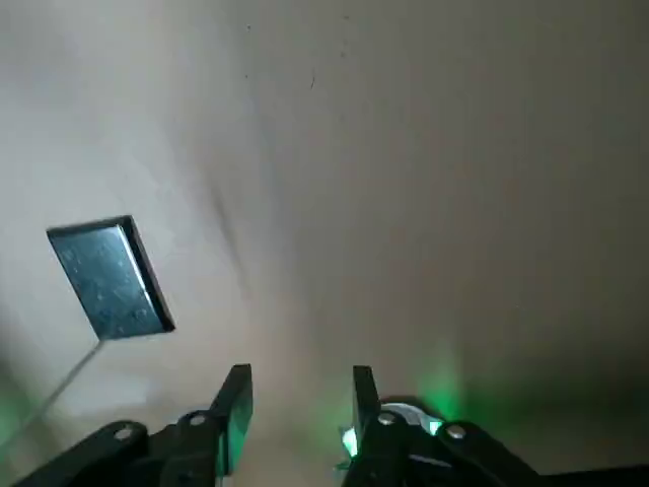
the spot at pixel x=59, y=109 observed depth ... 52.2 centimeters
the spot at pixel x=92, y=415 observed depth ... 75.2 centimeters
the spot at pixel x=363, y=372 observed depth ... 16.2 centimeters
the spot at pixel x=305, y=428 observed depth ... 75.0 centimeters
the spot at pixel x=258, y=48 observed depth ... 48.7 centimeters
